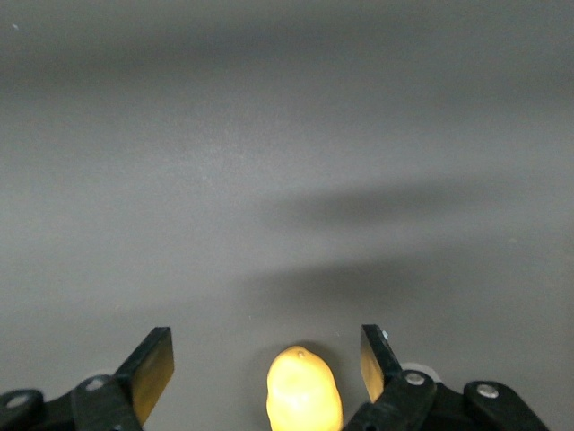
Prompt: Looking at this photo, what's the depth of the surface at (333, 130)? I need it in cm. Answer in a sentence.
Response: The surface at (333, 130) sits about 29.3 cm away.

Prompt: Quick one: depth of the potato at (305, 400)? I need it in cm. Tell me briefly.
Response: About 28.0 cm from the camera.

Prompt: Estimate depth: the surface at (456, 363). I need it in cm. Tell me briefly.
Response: About 31.8 cm from the camera.

